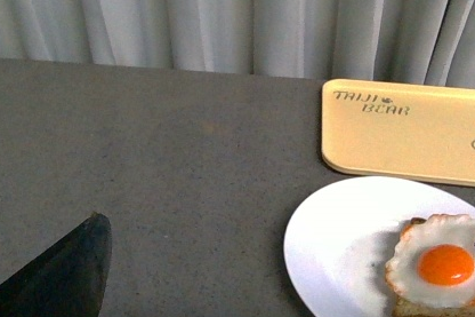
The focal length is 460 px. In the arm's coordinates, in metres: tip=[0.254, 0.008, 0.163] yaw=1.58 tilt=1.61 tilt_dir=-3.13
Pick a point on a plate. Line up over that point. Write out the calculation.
Plate: pixel (343, 231)
Going straight down, the gripper lands: below the image
Offset right in the image ≈ 0.085 m
Offset up in the image ≈ 0.255 m
Image right, in the arm's axes = (cos(yaw), sin(yaw)) = (cos(1.58), sin(1.58)) = (-0.009, 1.000)
Image up, in the arm's axes = (-sin(yaw), cos(yaw)) = (-1.000, -0.009)
Move = offset right × image right + offset up × image up = 0.085 × (-0.009, 1.000) + 0.255 × (-1.000, -0.009) = (-0.256, 0.083) m
Target = tip + move = (0.254, 0.008) + (-0.256, 0.083) = (-0.002, 0.091) m
Distance to move = √((-0.256)² + 0.083²) = 0.269 m
Lined up already (within 0.02 m)? 0.269 ≥ 0.02, so no
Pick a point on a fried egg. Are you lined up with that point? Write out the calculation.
Fried egg: pixel (431, 270)
Going straight down, the gripper lands: below the image
Offset right in the image ≈ 0.139 m
Offset up in the image ≈ 0.184 m
Image right, in the arm's axes = (cos(yaw), sin(yaw)) = (cos(1.58), sin(1.58)) = (-0.009, 1.000)
Image up, in the arm's axes = (-sin(yaw), cos(yaw)) = (-1.000, -0.009)
Move = offset right × image right + offset up × image up = 0.139 × (-0.009, 1.000) + 0.184 × (-1.000, -0.009) = (-0.185, 0.137) m
Target = tip + move = (0.254, 0.008) + (-0.185, 0.137) = (0.069, 0.145) m
Distance to move = √((-0.185)² + 0.137²) = 0.230 m
Lined up (within 0.02 m)? 0.230 ≥ 0.02, so no
